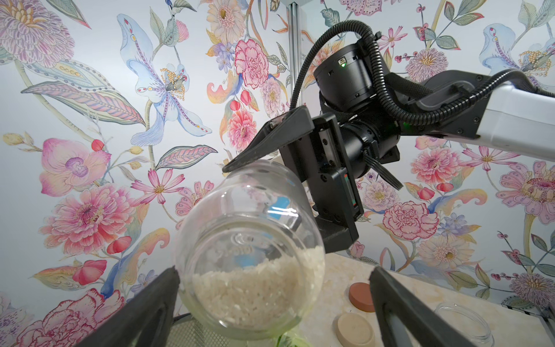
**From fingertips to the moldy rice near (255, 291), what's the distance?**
I'd put it at 11 mm.

